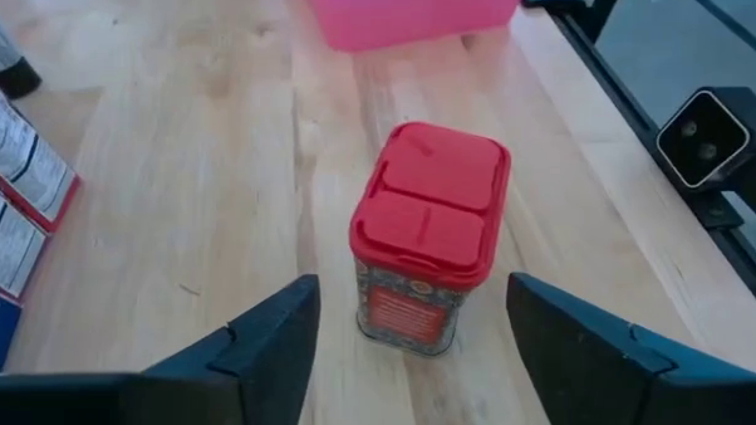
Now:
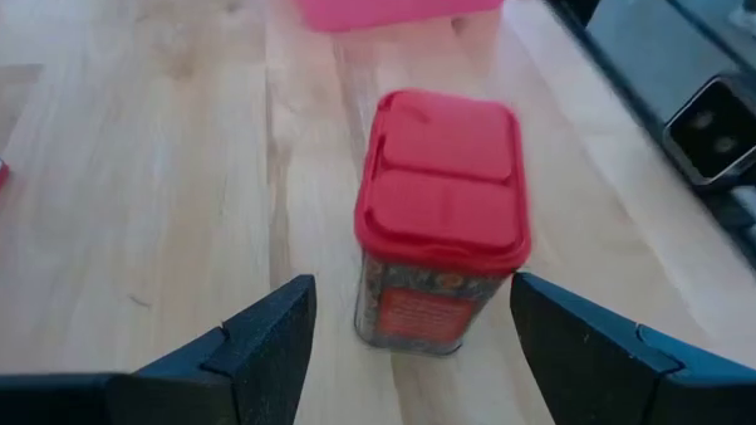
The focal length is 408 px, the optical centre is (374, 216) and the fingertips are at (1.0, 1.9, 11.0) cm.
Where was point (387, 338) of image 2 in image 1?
[380, 331]
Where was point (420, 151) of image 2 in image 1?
[413, 178]
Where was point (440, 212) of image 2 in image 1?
[419, 229]
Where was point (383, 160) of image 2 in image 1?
[382, 182]
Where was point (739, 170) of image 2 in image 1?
[722, 175]
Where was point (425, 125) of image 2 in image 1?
[424, 155]
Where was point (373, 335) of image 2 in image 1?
[368, 327]
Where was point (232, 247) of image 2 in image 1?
[266, 245]
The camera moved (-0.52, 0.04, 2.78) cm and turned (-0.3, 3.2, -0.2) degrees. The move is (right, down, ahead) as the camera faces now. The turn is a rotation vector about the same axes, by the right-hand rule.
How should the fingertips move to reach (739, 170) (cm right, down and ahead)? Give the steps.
In image 1: (722, 175)
Lens distortion: small
Corrected for the turn = (722, 175) rotated by (0.3, -3.2, 0.2) degrees = (685, 176)
Disparity in x = 685 - 739 = -54 px
Pixels from centre = 685 - 374 = 311 px
Depth = (focal length · move right - pixels from centre · move ahead) / disparity = (408 · (-0.52) - 311 · 2.78) / (-54) = (-212.16 - 864.58) / (-54) = -1076.74 / (-54) = 19.9 cm
Right of the camera ≈ 18.0 cm
Down from the camera ≈ -2.3 cm
From the fingertips = (right, down, depth) - fingertips = (18.0, -2.3, 19.9) - (1.0, 1.9, 11.0) = (17.0, -4.2, 8.9) cm
Between the fingers? no
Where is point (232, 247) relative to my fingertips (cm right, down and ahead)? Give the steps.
In image 1: (266, 245)
Lens distortion: small
Corrected for the turn = (266, 245) rotated by (0.3, -3.2, 0.2) degrees = (241, 243)
Disparity in x = 241 - 232 = 9 px, too small to triangulate
Estimated depth ≈ 18.8 cm
Right of the camera = (x - centre x) · depth / focal length = (232 - 374) · 18.8 / 408 = -6.5 cm
Down from the camera = (y - centre y) · depth / focal length = (247 - 216) · 18.8 / 408 = 1.4 cm
From the fingertips = (right, down, depth) - fingertips = (-6.5, 1.4, 18.8) - (1.0, 1.9, 11.0) = (-7.5, -0.5, 7.8) cm
Between the fingers? no
